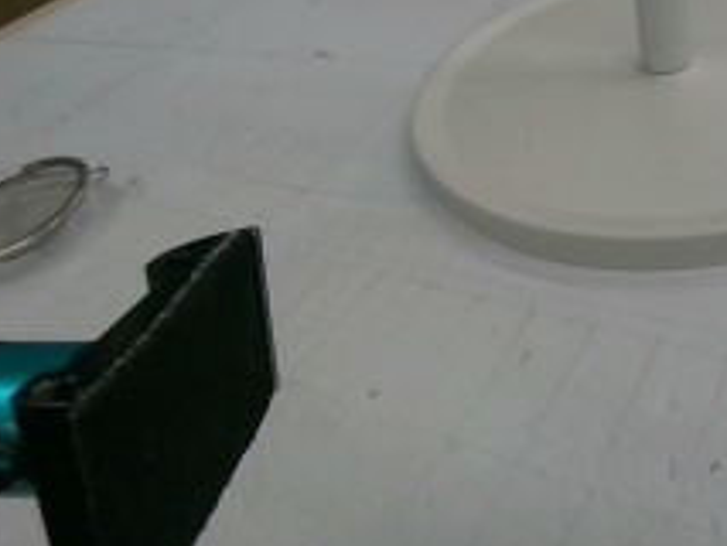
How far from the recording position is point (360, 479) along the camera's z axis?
19.5cm

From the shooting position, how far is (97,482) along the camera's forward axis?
6.7 cm

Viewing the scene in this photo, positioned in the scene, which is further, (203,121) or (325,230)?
(203,121)

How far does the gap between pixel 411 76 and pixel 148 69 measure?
187 millimetres

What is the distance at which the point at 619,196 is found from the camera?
22.2cm

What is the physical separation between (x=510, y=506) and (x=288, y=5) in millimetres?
392

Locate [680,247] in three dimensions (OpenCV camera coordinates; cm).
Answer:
(9.1, -0.7, 20.2)

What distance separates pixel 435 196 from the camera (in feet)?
0.900

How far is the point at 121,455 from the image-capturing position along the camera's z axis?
2.76 inches

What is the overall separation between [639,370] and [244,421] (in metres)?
0.127

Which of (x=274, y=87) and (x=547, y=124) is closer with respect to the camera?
(x=547, y=124)

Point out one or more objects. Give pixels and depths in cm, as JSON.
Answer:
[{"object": "strainer", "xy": [5, 216], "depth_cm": 37.2}]

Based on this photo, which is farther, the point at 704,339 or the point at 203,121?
the point at 203,121

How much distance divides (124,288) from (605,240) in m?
0.180

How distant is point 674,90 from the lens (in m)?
0.255

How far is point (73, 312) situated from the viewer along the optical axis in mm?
295

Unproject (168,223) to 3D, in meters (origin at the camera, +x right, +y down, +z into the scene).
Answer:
(-0.077, -0.021, 0.322)

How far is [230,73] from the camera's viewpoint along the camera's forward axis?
1.394 feet
